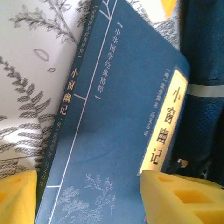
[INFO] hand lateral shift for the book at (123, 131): 0.9in right.
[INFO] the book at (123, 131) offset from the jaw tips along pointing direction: 1.5in.
